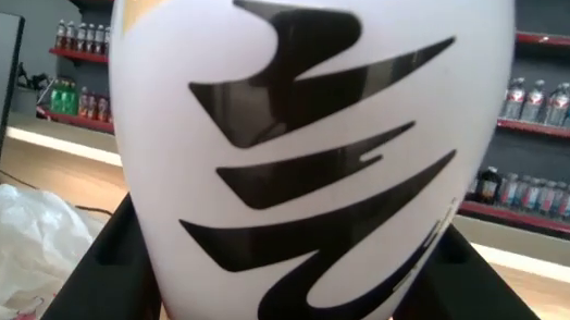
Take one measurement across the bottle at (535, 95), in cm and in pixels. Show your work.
Real size ≈ 18.2 cm
Edges: (527, 121), (541, 79)
Apparent size = √((541 − 527)² + (121 − 79)²) = 44 px
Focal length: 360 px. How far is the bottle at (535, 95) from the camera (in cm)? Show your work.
Depth = focal length × real size ÷ apparent size = 360 × 18.2 ÷ 44 = 148.9 cm
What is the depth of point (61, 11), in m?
2.039
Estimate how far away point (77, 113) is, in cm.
199.7
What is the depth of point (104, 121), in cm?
196.5
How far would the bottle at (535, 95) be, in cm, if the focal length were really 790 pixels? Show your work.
Depth = focal length × real size ÷ apparent size = 790 × 18.2 ÷ 44 = 326.8 cm
